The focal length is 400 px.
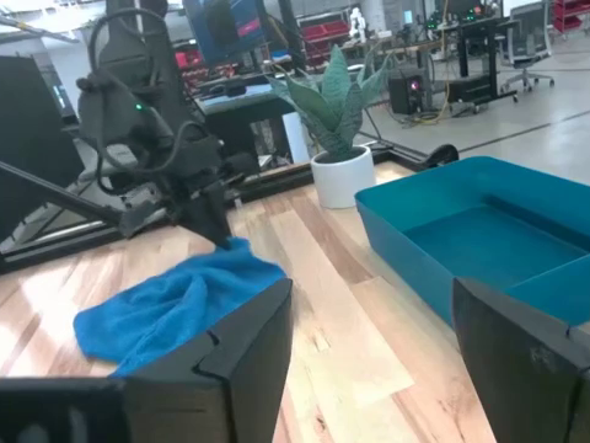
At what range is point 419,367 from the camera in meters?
0.294

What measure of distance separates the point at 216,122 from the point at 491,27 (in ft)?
12.252

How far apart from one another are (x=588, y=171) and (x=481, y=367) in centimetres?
283.0

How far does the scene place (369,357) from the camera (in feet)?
1.039

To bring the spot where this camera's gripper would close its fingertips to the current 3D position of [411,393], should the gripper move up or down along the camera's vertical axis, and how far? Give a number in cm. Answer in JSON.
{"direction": "down", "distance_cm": 10.2}

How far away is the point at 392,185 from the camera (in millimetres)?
481

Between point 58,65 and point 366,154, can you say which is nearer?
point 366,154

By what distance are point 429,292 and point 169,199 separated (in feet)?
1.023

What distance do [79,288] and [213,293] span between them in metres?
0.254

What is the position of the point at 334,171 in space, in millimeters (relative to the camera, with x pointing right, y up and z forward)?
(62, 75, 603)

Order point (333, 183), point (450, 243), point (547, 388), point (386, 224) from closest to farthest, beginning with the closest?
point (547, 388), point (386, 224), point (450, 243), point (333, 183)

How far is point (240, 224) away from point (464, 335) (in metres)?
0.582

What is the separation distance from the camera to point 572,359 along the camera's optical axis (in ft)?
0.191

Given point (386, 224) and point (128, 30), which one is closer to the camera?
point (386, 224)

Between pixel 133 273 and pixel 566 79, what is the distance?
537.1 centimetres

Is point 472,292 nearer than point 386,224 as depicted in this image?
Yes

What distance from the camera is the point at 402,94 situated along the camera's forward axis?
4090mm

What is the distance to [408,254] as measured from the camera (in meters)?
0.353

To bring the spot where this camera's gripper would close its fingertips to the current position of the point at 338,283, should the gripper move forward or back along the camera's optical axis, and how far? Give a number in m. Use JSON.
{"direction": "forward", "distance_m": 0.320}

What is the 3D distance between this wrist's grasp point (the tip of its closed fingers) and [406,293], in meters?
0.293

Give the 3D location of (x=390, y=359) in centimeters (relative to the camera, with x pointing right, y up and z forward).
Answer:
(7.5, -10.9, 30.8)

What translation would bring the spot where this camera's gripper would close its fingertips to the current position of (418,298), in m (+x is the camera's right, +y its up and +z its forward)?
(0.097, -0.054, 0.264)

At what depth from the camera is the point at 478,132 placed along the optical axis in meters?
3.372

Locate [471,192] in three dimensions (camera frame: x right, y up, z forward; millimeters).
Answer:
(234, 38, 510)

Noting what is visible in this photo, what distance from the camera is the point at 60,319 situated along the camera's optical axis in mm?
508

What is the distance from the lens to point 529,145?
9.483 feet

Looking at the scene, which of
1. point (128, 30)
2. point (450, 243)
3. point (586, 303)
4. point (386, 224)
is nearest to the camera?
point (586, 303)
